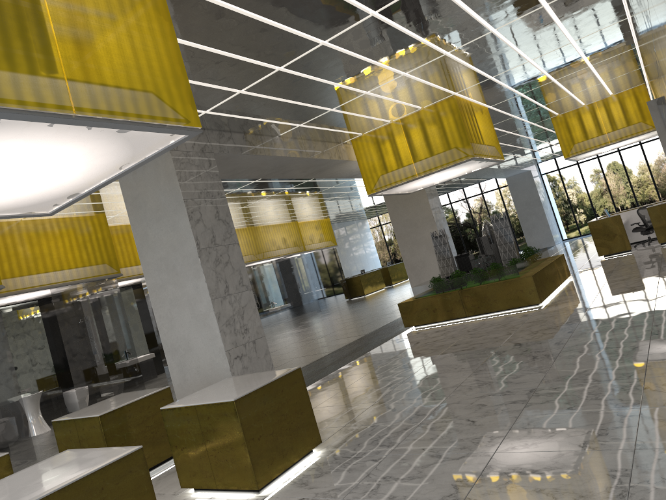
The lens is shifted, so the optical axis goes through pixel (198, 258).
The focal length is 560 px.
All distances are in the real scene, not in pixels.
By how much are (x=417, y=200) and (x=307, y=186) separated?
4.30m

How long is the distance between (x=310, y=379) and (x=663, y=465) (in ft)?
27.8

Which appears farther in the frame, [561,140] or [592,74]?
[561,140]

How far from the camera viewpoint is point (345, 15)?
829 centimetres

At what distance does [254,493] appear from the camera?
21.5ft

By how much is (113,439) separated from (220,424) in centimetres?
233

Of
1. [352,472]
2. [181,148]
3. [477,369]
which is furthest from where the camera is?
[181,148]

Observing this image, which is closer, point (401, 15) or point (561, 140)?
point (401, 15)

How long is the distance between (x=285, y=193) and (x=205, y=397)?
16887 mm

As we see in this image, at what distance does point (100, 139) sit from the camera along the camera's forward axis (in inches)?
218

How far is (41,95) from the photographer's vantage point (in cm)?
460

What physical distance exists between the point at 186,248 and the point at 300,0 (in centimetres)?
493

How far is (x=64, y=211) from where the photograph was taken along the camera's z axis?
15713 millimetres

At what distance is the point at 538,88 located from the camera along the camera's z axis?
649 inches

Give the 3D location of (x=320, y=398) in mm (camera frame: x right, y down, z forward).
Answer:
(2330, 2685, 10632)

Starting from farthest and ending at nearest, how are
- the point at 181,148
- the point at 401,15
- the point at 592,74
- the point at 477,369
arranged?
the point at 592,74 > the point at 181,148 > the point at 477,369 > the point at 401,15

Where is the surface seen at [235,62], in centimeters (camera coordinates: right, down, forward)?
(60, -313, 890)

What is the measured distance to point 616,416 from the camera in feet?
19.5

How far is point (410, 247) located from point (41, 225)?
14.1 m

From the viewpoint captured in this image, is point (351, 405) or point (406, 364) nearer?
point (351, 405)

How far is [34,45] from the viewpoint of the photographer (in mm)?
4675

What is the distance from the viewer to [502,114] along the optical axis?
1902cm

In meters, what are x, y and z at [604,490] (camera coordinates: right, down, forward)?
(3.29, 1.88, 4.50)
